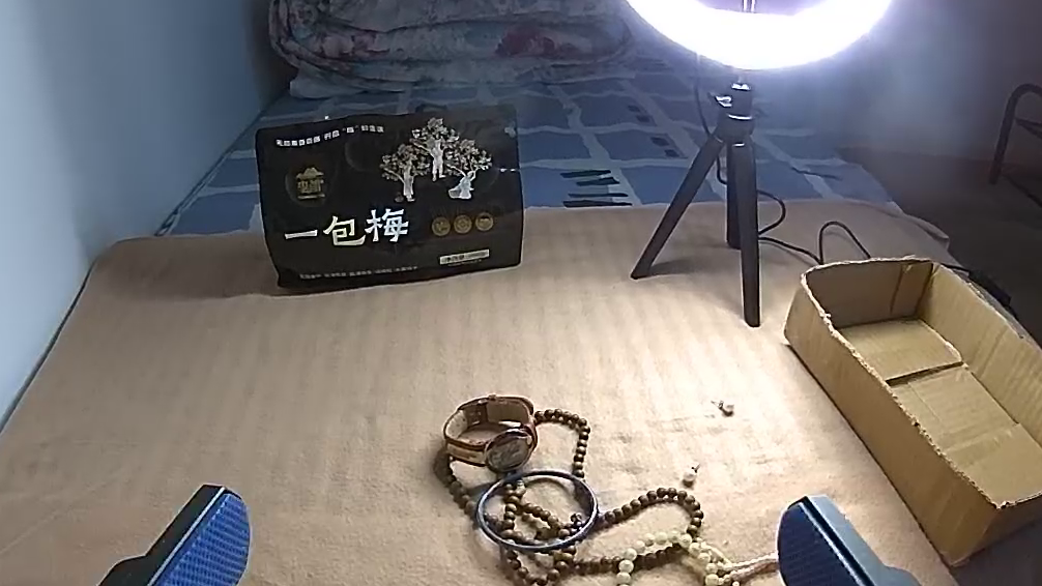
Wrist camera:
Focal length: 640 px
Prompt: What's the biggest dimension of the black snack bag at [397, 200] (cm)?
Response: 23.7

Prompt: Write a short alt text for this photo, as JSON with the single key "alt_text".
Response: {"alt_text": "A watch, beaded strings and a bangle lie on a tan cloth between two gripper fingers, with a black packet, a lit ring light and a cardboard box around them."}

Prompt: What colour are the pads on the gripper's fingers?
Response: The pads on the gripper's fingers are blue.

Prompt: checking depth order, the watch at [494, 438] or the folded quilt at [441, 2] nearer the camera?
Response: watch

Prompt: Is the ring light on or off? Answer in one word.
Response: On

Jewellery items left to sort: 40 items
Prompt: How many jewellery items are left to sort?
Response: There are 40 items left to sort.

